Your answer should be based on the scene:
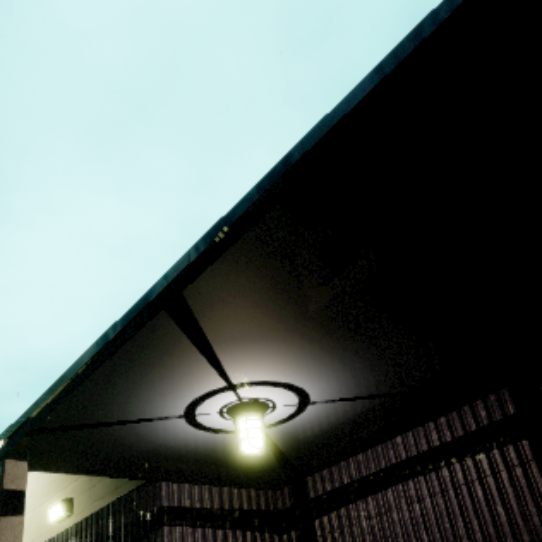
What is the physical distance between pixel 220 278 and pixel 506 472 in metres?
3.98

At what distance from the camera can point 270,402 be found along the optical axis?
520 cm

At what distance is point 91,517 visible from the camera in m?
7.72

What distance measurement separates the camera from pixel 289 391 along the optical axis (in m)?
5.07

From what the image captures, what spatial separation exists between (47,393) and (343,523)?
6184 millimetres

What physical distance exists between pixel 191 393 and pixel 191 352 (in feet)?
2.42

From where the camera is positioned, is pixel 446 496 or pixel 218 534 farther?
pixel 218 534

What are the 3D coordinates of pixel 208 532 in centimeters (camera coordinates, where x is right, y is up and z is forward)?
(-81, -340, 669)

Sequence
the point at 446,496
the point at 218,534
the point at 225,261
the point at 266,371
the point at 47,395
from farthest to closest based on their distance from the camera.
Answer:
the point at 47,395 > the point at 218,534 > the point at 446,496 > the point at 266,371 > the point at 225,261

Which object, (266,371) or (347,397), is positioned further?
(347,397)

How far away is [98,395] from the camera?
4.58 metres

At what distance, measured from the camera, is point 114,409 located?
483 cm

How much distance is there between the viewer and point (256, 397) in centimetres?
506

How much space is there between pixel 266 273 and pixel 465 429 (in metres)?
3.74

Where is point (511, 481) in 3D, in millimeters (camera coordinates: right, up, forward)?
(2523, -2215, 5387)

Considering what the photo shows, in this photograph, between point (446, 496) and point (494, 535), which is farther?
point (446, 496)

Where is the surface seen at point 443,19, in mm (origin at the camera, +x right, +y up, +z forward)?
(1594, 2246, 5394)

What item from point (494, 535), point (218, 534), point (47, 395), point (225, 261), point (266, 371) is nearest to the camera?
point (225, 261)

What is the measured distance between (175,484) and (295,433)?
1952 mm

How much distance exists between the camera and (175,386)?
466 centimetres

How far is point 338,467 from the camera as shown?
281 inches

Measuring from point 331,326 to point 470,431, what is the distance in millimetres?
2823

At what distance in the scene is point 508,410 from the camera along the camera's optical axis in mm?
5691
